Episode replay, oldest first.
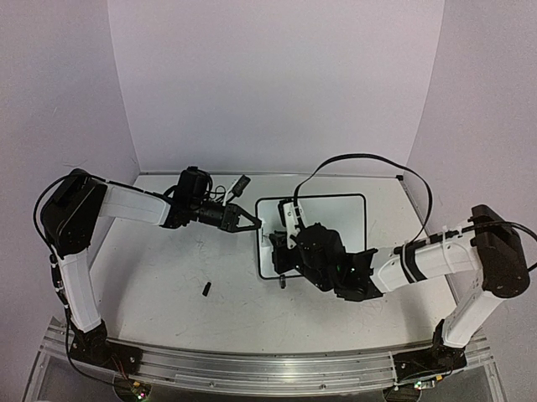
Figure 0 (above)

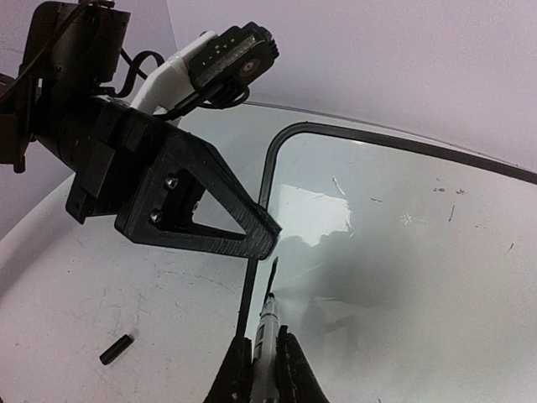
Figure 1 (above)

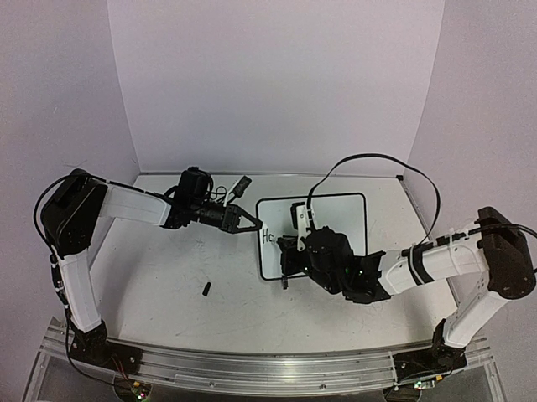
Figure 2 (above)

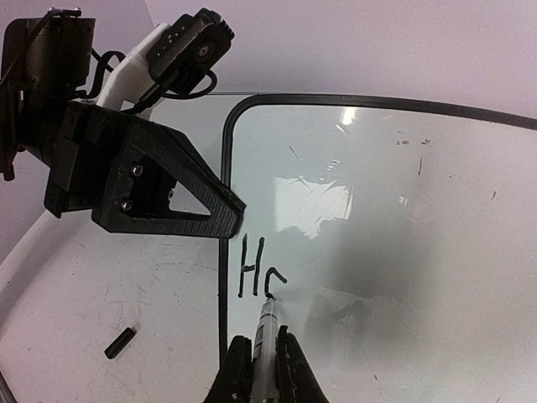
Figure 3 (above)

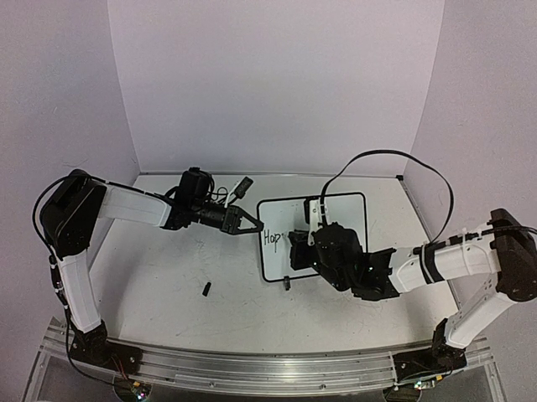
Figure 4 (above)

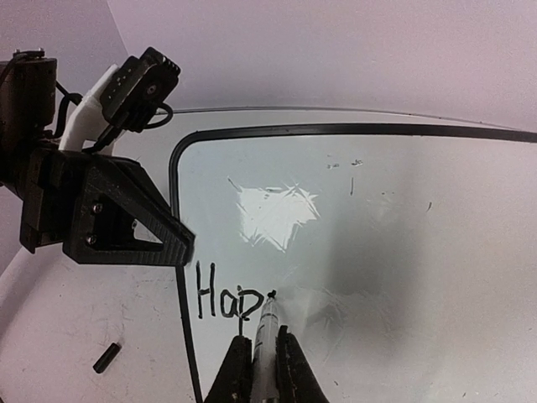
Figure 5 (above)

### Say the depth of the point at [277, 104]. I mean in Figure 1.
about 26.2 in

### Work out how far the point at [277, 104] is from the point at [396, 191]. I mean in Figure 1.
about 23.1 in

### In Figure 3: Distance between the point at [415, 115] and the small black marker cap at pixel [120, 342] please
about 12.8 in

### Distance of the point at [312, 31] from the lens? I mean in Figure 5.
about 18.6 in

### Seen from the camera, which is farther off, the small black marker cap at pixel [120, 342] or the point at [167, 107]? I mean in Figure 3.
the point at [167, 107]

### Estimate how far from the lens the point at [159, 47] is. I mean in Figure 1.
about 25.6 in

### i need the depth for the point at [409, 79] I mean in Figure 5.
about 18.1 in

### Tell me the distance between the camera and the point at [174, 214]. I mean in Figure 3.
about 6.4 in

